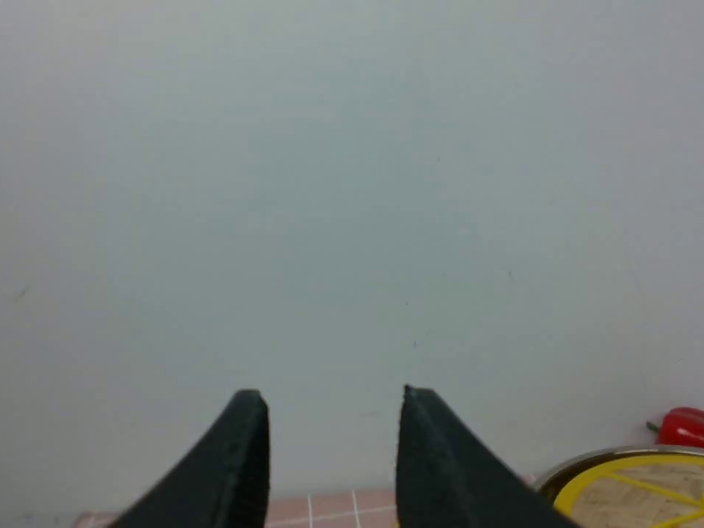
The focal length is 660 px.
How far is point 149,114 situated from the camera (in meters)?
0.575

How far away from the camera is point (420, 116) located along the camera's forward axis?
0.593m

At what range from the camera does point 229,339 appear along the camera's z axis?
65.2 cm

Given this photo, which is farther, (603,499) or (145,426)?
(145,426)

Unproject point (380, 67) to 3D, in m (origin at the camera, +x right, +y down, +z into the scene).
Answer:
(0.024, -0.169, 0.575)

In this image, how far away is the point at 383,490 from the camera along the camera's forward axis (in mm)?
700

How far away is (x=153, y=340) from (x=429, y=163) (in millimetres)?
318

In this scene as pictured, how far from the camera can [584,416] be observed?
0.699 meters

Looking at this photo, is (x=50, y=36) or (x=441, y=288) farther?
(x=441, y=288)

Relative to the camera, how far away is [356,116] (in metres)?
0.589

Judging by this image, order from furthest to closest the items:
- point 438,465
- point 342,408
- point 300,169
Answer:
point 342,408 > point 300,169 > point 438,465

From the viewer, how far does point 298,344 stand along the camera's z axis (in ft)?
2.159

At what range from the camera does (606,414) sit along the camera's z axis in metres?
0.700

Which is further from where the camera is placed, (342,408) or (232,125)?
(342,408)

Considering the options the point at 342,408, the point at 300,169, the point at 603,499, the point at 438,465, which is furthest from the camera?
the point at 342,408

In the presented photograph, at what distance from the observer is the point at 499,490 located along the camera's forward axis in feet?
0.272

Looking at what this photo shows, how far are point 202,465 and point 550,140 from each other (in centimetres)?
57.5

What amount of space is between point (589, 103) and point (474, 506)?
0.580 metres

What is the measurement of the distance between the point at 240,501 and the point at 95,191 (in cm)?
56.9

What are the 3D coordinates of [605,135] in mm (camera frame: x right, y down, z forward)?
(226, -115, 609)

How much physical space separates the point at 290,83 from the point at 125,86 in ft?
0.463

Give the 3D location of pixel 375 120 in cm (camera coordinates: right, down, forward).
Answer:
(2.1, -12.7, 59.1)

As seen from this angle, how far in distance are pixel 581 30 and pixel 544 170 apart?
121mm
